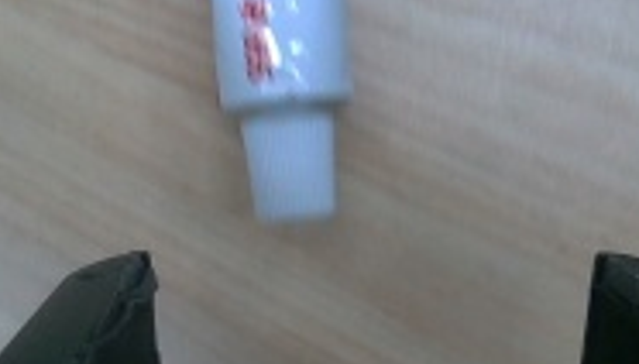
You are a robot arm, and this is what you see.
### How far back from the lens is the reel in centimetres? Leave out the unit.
not in view

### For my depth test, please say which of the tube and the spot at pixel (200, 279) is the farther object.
spot at pixel (200, 279)

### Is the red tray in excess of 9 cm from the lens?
no red tray in view

